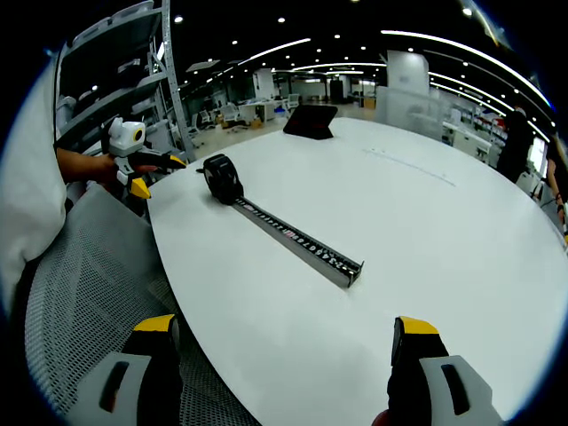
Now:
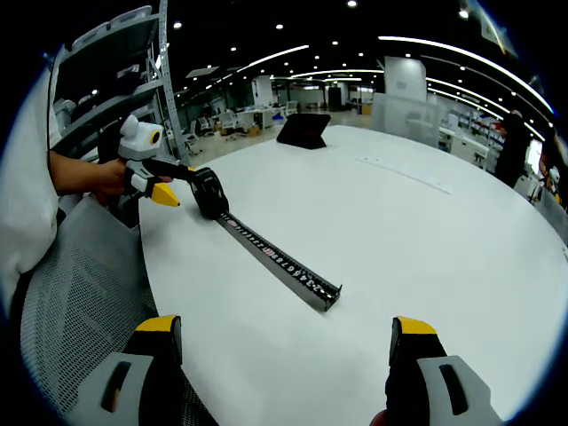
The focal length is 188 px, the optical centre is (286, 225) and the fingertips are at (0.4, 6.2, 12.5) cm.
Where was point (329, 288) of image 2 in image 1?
[351, 264]
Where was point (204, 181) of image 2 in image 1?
[220, 167]
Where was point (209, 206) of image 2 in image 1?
[224, 192]
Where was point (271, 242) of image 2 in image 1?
[290, 224]
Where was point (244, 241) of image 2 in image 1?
[262, 224]
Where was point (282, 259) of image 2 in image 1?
[303, 240]
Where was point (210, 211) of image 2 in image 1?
[225, 197]
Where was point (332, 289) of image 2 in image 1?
[354, 266]
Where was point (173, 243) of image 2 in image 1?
[186, 229]
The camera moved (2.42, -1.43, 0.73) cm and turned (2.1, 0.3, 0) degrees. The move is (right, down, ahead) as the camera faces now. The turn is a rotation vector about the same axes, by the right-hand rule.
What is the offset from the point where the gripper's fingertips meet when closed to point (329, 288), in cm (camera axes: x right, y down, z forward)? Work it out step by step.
Match in image 1: (351, 264)
Lens distortion: too large to triangulate
Estimated depth ≈ 18.1 cm
Right of the camera ≈ 4.3 cm
Down from the camera ≈ 6.4 cm
Offset = (right, down, depth) - fingertips = (4.3, 6.4, 18.1) - (0.4, 6.2, 12.5) = (3.9, 0.2, 5.6) cm
Is that point where the fingertips would close? no
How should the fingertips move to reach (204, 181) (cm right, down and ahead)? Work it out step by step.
Match in image 1: (220, 167)
Lens distortion: too large to triangulate
Estimated depth ≈ 29.5 cm
Right of the camera ≈ -14.1 cm
Down from the camera ≈ -7.5 cm
Offset = (right, down, depth) - fingertips = (-14.1, -7.5, 29.5) - (0.4, 6.2, 12.5) = (-14.5, -13.7, 17.0) cm
Is that point where the fingertips would close? no
